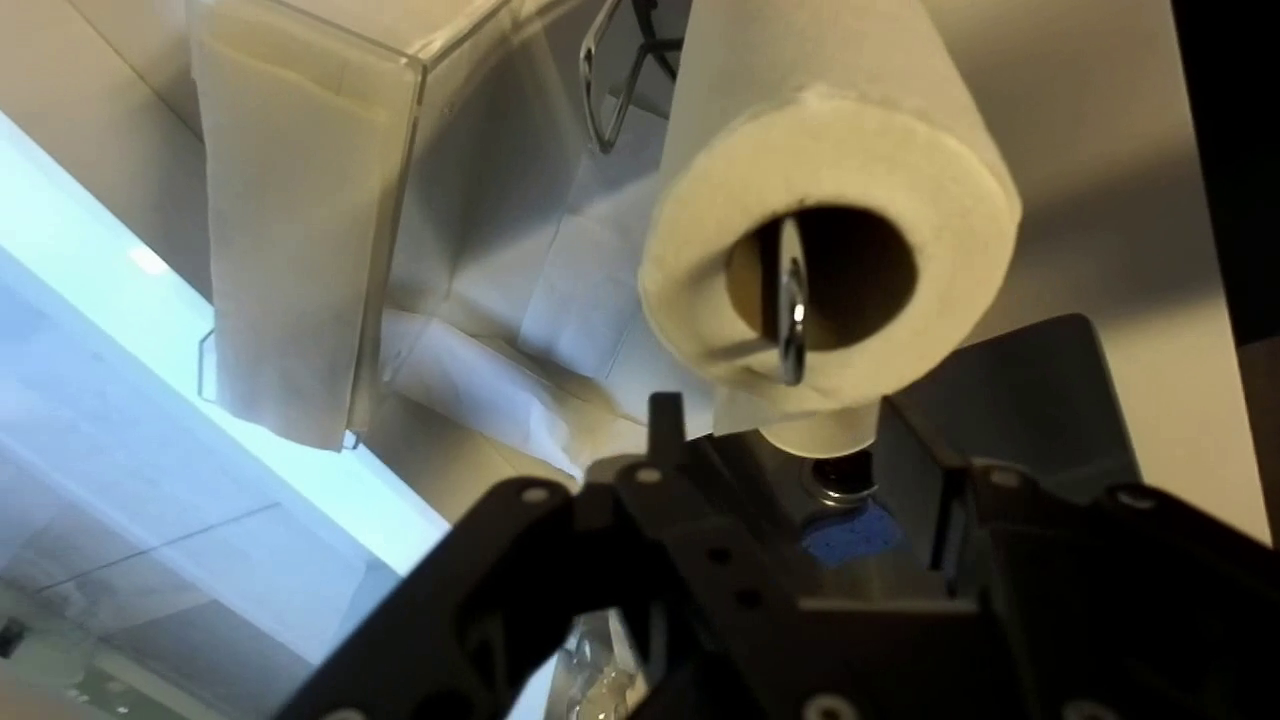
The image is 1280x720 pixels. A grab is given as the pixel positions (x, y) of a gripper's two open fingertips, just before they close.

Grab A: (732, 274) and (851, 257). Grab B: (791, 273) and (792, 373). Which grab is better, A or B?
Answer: A

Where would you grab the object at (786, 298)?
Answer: [[729, 291], [853, 286]]

